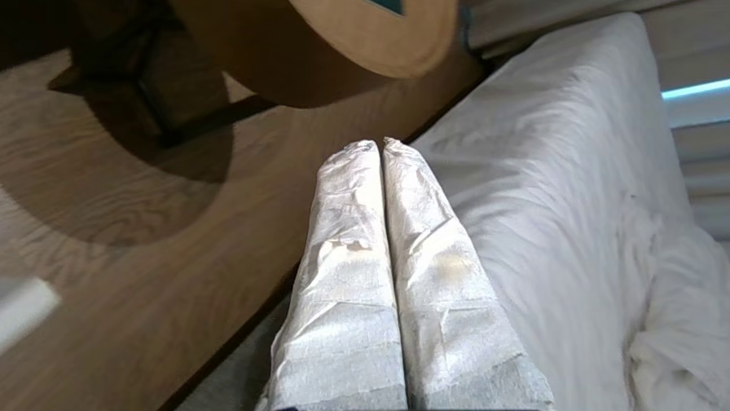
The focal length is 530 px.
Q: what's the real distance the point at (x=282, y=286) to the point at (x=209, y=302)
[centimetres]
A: It's about 20.3 centimetres.
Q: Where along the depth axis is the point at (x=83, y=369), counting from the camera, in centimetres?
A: Somewhere near 85.3 centimetres.
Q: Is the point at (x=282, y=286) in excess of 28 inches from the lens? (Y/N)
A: Y
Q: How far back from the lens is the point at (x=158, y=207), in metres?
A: Maybe 0.999 metres.
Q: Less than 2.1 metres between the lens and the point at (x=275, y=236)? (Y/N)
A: Y
